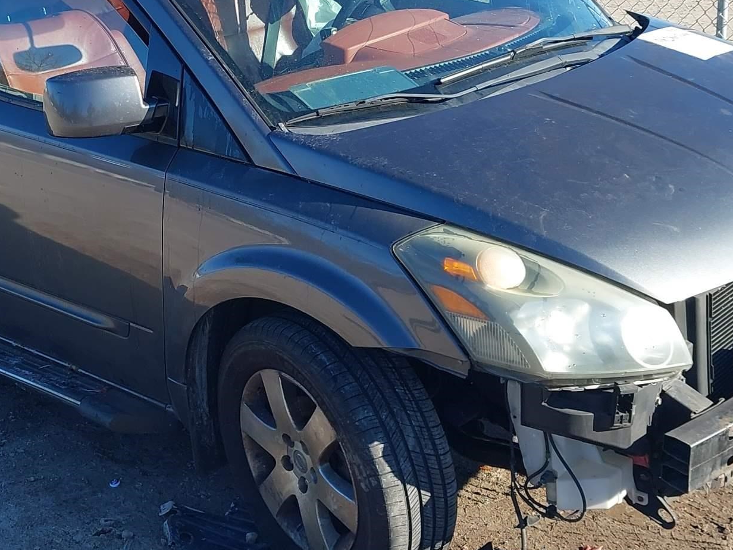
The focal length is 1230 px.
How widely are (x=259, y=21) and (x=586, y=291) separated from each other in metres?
1.34

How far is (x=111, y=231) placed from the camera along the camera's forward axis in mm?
3650

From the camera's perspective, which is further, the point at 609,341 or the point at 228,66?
the point at 228,66

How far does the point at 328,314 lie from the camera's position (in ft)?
10.1

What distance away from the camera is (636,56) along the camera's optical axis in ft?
12.9

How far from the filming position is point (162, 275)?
11.6 feet

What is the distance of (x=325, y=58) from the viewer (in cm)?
363

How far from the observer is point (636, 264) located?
2.96 meters

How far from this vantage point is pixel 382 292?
300cm

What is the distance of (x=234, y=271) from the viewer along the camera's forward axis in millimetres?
3278

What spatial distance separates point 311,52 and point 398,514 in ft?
4.48

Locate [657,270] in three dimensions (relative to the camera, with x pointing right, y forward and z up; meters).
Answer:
(0.67, 2.96, 0.01)

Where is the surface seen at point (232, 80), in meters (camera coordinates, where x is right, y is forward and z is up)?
(-0.37, 3.42, 0.55)

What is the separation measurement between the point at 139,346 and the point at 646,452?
155 cm

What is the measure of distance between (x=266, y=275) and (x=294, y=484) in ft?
2.00

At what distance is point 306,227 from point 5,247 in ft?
4.47

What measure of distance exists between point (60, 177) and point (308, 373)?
1.12m

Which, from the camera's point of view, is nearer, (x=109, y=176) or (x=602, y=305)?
(x=602, y=305)

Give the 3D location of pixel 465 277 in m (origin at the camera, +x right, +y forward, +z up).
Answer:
(0.23, 2.91, 0.00)

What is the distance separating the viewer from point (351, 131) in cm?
332
